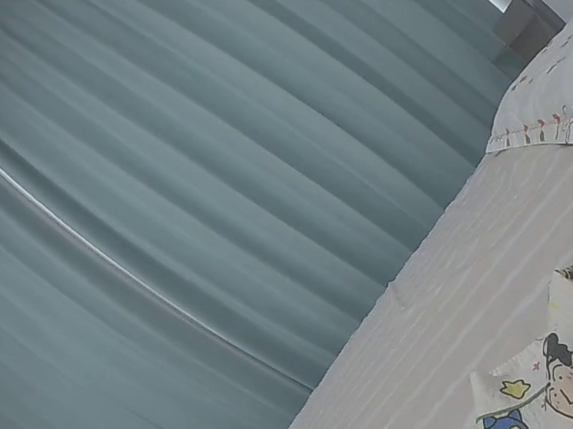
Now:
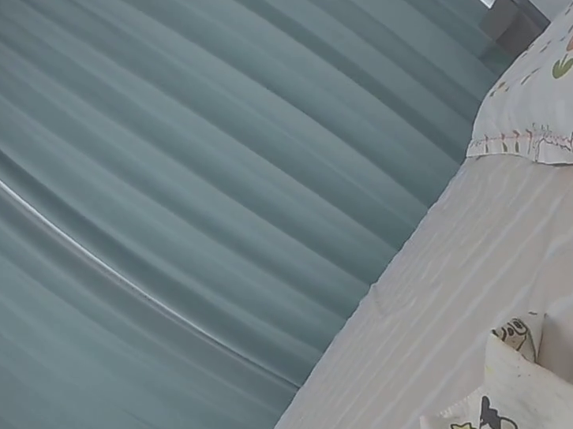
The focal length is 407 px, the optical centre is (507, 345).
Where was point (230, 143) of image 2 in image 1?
[246, 145]
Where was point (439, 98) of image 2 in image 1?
[454, 101]
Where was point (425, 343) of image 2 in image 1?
[458, 321]
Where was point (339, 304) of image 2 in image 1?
[354, 306]
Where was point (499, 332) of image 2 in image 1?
[562, 273]
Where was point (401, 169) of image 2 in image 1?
[417, 171]
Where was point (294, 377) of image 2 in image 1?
[308, 379]
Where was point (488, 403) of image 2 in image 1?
[556, 339]
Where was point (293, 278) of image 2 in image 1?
[308, 280]
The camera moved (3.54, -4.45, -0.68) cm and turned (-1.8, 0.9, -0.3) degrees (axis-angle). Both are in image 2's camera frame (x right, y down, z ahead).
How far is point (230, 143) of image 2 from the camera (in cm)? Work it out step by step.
Same point in image 1: (246, 145)
Lens distortion: too large to triangulate
Depth ≈ 118.1 cm
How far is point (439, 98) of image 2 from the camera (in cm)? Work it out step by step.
Same point in image 1: (454, 101)
Lens distortion: too large to triangulate
Depth ≈ 133.5 cm
